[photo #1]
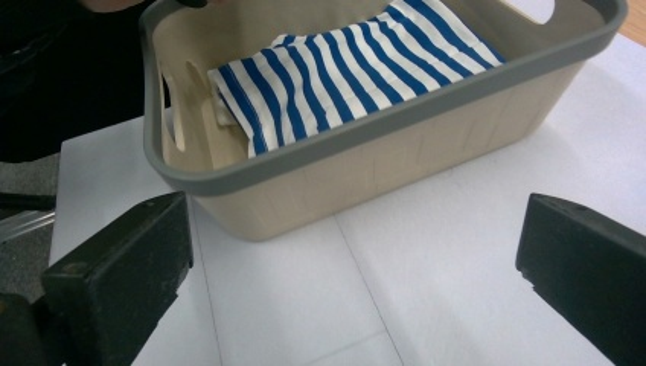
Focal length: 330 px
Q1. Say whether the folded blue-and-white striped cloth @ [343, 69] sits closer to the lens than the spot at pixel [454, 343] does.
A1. no

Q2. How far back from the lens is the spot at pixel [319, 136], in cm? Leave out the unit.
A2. 14.8

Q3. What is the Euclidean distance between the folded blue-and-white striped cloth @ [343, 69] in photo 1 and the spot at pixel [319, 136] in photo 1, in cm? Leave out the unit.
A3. 14.4

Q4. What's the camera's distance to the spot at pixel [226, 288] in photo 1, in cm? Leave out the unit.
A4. 20.6

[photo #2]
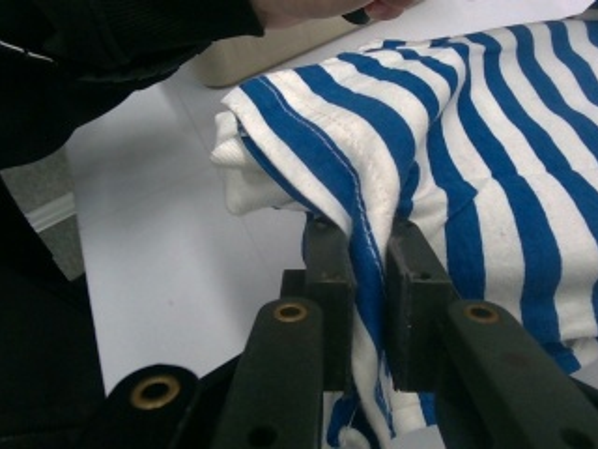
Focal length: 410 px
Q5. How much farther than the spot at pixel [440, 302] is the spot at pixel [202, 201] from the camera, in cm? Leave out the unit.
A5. 21.8

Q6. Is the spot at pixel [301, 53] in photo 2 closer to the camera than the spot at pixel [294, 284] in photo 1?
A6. no

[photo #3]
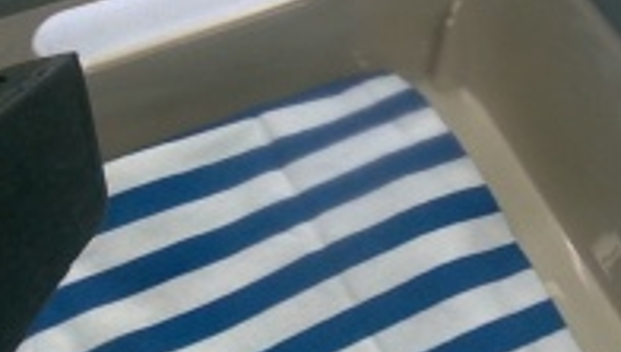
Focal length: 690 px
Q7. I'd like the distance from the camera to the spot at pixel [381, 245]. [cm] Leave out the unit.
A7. 18.9

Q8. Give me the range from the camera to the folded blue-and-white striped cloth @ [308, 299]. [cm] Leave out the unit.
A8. 18.8

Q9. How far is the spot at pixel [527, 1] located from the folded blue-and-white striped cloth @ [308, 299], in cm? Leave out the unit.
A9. 10.4

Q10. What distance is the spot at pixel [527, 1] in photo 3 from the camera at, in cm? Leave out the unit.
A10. 19.1

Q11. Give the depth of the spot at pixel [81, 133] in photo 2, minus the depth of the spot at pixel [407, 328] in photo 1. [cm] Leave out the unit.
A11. 18.4

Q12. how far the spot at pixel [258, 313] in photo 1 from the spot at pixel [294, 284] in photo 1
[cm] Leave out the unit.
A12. 2.7

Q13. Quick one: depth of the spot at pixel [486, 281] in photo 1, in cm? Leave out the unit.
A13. 18.8

